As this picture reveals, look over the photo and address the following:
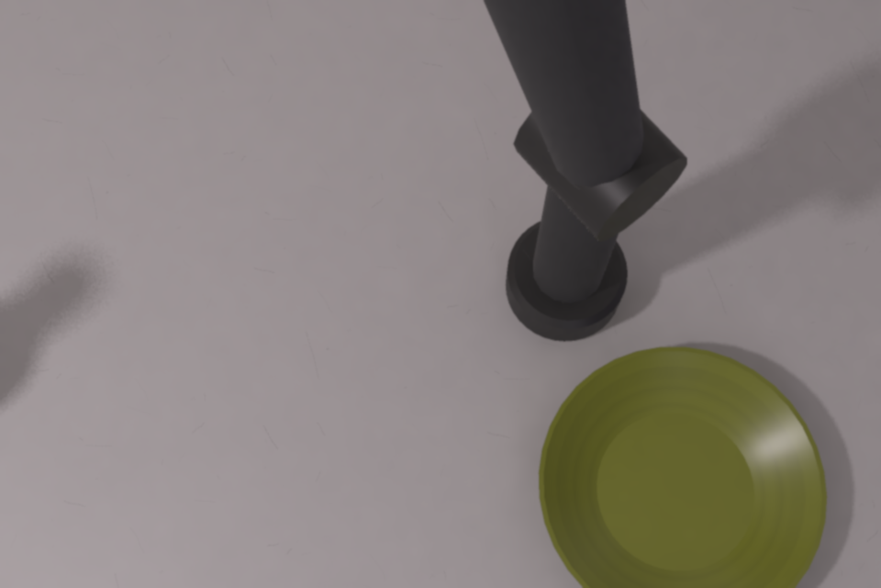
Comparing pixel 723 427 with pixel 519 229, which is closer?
pixel 723 427

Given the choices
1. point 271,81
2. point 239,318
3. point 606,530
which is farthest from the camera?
point 271,81

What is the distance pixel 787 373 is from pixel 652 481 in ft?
0.363

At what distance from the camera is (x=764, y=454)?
681 millimetres

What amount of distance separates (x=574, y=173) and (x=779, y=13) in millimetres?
364

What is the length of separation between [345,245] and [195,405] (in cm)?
13.8

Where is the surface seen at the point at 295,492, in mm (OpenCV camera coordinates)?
(-87, 119, 686)

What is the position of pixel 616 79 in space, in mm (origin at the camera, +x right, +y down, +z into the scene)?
(61, -75, 398)

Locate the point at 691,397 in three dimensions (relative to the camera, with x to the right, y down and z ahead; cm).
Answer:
(15.2, 6.2, 69.3)

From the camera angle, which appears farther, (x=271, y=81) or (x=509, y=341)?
(x=271, y=81)

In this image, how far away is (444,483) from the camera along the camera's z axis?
2.254 feet

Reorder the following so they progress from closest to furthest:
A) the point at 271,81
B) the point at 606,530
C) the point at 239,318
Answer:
1. the point at 606,530
2. the point at 239,318
3. the point at 271,81

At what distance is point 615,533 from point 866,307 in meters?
0.216

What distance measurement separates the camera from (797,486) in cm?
66.7

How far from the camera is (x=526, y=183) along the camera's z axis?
2.455 ft

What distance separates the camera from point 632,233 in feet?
2.415

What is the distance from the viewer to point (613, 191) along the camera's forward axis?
510 mm

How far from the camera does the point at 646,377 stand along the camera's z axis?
27.14 inches

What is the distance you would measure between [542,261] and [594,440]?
11.7 cm

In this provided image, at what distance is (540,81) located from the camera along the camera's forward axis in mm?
383

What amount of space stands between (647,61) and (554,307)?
0.664 ft

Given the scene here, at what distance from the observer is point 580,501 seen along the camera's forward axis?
0.673 m
